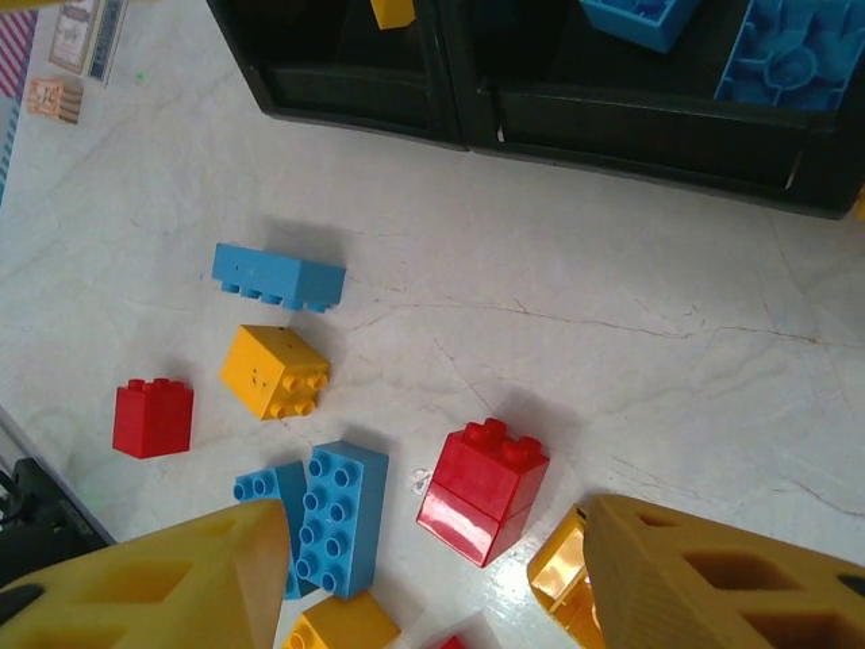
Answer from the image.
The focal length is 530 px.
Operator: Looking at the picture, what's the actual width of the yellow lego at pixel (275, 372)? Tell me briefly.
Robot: 4.8 cm
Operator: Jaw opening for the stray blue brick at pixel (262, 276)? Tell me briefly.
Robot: I'd say 2.3 cm.
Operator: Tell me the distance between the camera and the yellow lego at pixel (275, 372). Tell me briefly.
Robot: It's 24.8 cm away.
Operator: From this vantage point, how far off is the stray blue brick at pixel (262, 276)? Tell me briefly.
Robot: The depth is 25.5 cm.
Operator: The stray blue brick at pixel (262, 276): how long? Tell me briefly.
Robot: Around 7.1 cm long.
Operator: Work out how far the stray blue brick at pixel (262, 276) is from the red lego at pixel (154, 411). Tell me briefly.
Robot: Looks like 12.3 cm.
